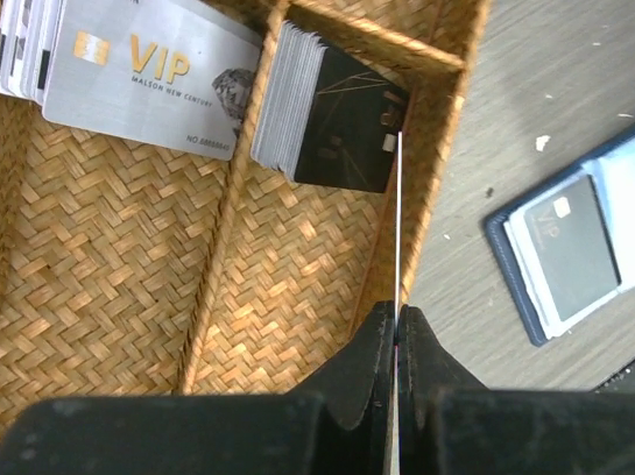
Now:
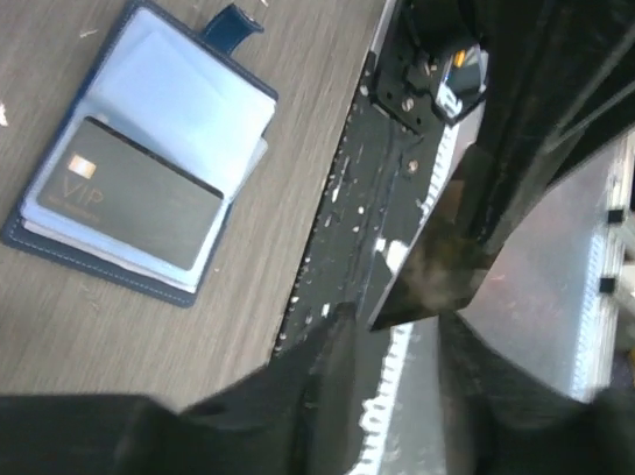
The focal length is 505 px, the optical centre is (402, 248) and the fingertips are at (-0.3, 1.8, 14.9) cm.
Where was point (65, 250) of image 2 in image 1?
[509, 254]
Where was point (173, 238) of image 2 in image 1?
[570, 292]
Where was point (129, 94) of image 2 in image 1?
[619, 175]
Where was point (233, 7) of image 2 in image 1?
out of view
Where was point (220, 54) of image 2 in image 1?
out of view
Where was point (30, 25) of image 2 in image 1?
[600, 93]
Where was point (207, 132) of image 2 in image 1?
out of view
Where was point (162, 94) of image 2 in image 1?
out of view
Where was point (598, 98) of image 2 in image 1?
out of view
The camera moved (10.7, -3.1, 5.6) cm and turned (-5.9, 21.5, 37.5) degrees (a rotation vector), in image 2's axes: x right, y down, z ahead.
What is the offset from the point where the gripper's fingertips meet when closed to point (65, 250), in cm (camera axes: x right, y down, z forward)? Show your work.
Same point in image 1: (509, 254)
Lens distortion: small
With the camera's turn undone = (509, 254) rotated by (5.9, -21.5, -37.5) degrees = (295, 199)
Disparity in x = 295 - 65 = 230 px
Pixels from centre = 295 - 402 = -107 px
Depth = (focal length · move right - pixels from centre · move ahead) / disparity = (505 · 10.7 - (-107) · 5.6) / 230 = (5403.5 - (-599.2)) / 230 = 6002.7 / 230 = 26.1 cm
Right of the camera ≈ -17.6 cm
Down from the camera ≈ 0.1 cm
Offset = (right, down, depth) - fingertips = (-17.6, 0.1, 26.1) - (-0.3, 1.8, 14.9) = (-17.3, -1.7, 11.2) cm
Between the fingers? no
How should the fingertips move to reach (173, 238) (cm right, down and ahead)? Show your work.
Same point in image 1: (570, 292)
Lens distortion: small
With the camera's turn undone = (570, 292) rotated by (5.9, -21.5, -37.5) degrees = (364, 195)
Disparity in x = 364 - 173 = 191 px
Pixels from centre = 364 - 402 = -38 px
Depth = (focal length · move right - pixels from centre · move ahead) / disparity = (505 · 10.7 - (-38) · 5.6) / 191 = (5403.5 - (-212.8)) / 191 = 5616.3 / 191 = 29.4 cm
Right of the camera = (x - centre x) · depth / focal length = (173 - 402) · 29.4 / 505 = -13.3 cm
Down from the camera = (y - centre y) · depth / focal length = (238 - 248) · 29.4 / 505 = -0.6 cm
Offset = (right, down, depth) - fingertips = (-13.3, -0.6, 29.4) - (-0.3, 1.8, 14.9) = (-13.0, -2.4, 14.5) cm
Between the fingers? no
